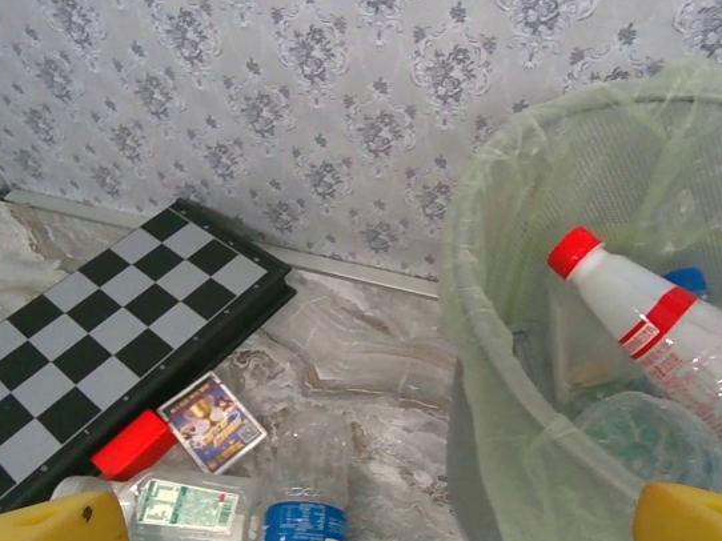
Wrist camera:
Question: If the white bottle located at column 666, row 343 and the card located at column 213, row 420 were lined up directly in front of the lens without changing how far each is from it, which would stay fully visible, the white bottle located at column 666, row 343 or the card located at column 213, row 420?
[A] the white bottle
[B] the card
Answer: [A] the white bottle

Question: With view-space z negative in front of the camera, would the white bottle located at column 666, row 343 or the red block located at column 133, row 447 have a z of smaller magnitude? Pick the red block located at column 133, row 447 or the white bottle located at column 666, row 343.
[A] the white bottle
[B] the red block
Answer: [A] the white bottle

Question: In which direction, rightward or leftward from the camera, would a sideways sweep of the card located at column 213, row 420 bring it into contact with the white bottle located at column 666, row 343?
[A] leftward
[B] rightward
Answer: [B] rightward

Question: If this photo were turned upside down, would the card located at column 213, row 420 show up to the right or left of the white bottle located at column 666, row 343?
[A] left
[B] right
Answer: [B] right

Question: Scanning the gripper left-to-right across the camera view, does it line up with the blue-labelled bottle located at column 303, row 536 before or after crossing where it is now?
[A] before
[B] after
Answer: [A] before

